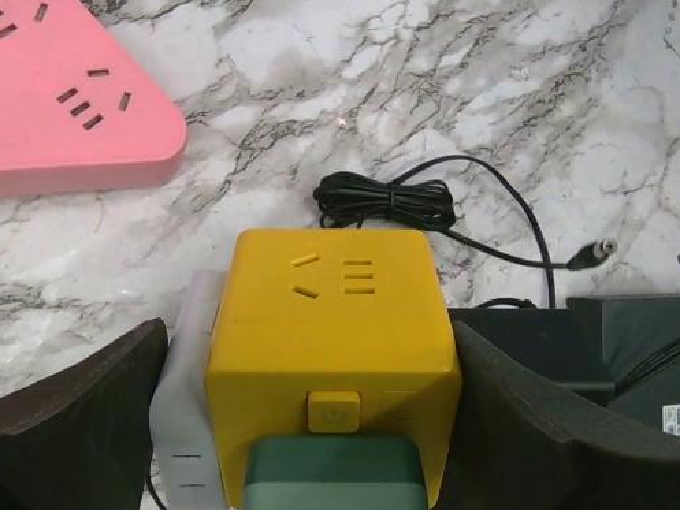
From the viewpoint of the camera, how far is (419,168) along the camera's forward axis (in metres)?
0.262

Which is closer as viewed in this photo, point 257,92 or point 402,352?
point 402,352

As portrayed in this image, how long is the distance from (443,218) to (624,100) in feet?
0.443

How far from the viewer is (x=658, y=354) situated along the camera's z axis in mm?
267

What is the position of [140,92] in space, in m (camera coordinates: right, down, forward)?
(-0.075, -0.061, 0.200)

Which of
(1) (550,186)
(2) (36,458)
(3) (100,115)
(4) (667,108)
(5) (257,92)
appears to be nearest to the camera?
(2) (36,458)

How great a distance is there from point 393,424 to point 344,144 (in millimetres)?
158

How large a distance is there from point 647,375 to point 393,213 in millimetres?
152

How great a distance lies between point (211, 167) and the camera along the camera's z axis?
236mm

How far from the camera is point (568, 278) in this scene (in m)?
0.284

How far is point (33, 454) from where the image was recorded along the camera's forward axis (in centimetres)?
7.8

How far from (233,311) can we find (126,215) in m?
0.119

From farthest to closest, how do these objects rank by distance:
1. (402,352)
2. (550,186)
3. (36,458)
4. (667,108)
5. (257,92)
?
(667,108) → (550,186) → (257,92) → (402,352) → (36,458)

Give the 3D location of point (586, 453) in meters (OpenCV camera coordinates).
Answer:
(0.030, 0.024, 0.066)

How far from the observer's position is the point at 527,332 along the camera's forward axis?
161mm

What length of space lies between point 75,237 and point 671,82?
322mm

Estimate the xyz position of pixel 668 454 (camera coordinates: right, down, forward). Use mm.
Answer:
(37, 22, 60)

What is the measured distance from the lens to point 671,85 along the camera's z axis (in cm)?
30.6

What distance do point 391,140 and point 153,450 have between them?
18.0 centimetres

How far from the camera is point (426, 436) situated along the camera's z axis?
0.128 m

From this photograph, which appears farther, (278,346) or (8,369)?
(8,369)

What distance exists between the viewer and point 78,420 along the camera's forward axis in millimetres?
92

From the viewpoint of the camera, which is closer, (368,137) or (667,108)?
(368,137)
